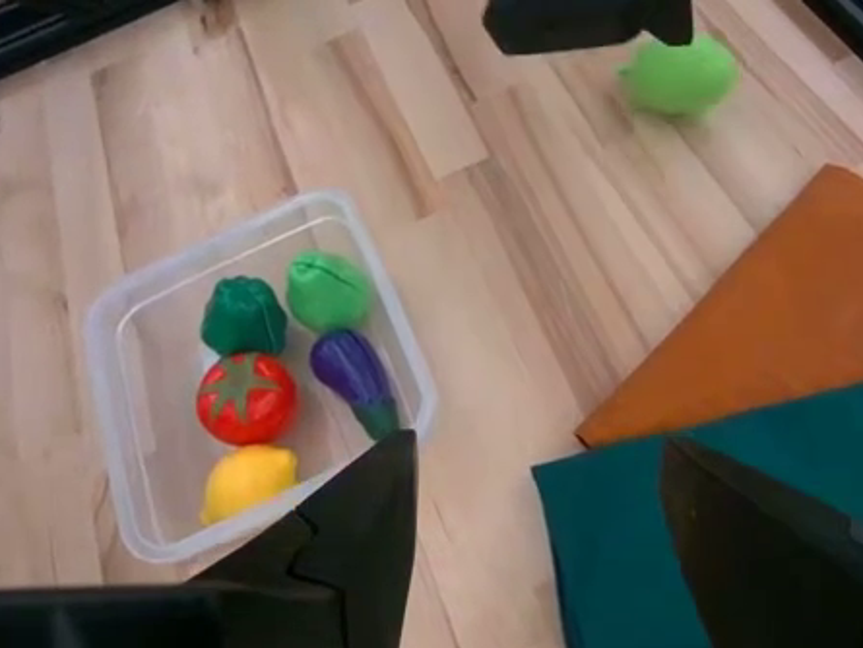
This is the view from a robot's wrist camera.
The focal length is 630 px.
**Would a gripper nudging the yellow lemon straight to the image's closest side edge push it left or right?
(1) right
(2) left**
2

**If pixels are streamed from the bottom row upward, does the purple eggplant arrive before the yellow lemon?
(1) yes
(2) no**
2

